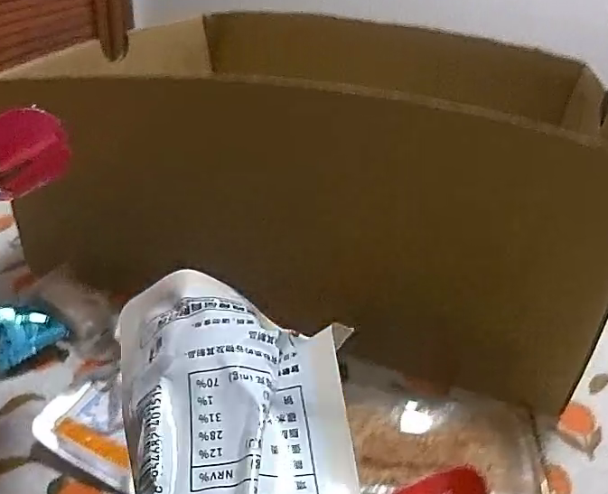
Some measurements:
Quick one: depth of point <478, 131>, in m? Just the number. 0.178
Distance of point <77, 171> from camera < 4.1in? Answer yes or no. No
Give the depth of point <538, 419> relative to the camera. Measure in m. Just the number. 0.220
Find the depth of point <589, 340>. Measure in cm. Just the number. 19.7
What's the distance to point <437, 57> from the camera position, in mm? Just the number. 386
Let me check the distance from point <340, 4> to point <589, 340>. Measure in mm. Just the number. 2023
